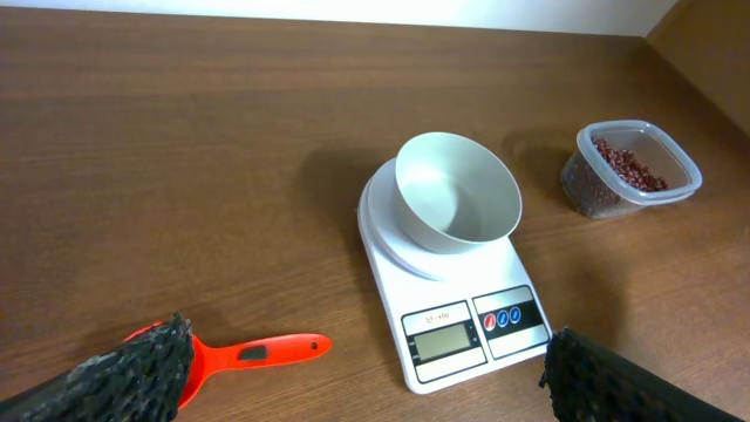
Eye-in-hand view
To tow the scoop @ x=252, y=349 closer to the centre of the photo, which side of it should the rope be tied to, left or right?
right
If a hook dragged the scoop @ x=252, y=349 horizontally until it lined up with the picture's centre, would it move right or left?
right
